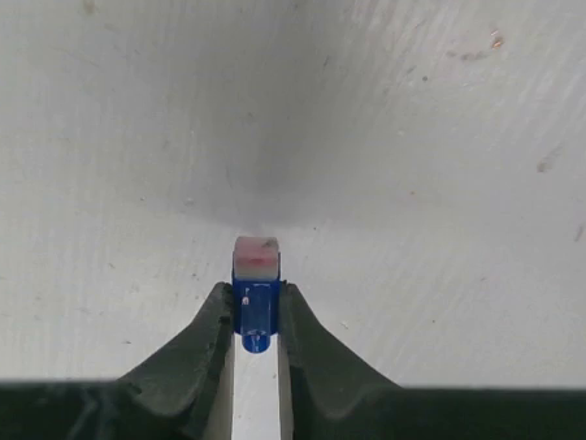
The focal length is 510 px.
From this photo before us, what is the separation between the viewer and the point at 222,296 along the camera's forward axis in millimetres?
129

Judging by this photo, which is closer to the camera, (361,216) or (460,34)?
(460,34)

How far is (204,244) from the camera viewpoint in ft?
0.576

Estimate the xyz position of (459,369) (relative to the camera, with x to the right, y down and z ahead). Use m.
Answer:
(0.066, 0.059, 0.203)

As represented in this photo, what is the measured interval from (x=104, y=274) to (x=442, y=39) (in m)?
0.136

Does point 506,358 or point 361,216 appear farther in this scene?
point 506,358

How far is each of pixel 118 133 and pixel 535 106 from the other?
127 mm

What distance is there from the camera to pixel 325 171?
0.536 ft

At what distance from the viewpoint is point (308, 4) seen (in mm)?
141

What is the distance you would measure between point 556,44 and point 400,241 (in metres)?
0.073

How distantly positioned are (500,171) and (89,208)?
136 millimetres

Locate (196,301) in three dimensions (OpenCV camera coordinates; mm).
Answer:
(-36, 30, 187)

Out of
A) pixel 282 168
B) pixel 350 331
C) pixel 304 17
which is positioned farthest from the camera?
pixel 350 331

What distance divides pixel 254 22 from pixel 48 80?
64mm

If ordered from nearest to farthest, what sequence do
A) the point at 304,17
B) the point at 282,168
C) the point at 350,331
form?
1. the point at 304,17
2. the point at 282,168
3. the point at 350,331

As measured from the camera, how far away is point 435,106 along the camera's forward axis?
154mm

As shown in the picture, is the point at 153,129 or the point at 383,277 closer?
the point at 153,129

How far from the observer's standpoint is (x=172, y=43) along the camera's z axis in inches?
5.70

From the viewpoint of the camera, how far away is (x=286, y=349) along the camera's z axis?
9.7 cm

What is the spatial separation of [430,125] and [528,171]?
0.117 ft

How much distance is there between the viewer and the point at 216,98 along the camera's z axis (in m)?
0.152

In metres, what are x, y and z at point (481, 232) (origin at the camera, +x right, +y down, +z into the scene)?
(0.063, 0.004, 0.174)

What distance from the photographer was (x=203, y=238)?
175 mm
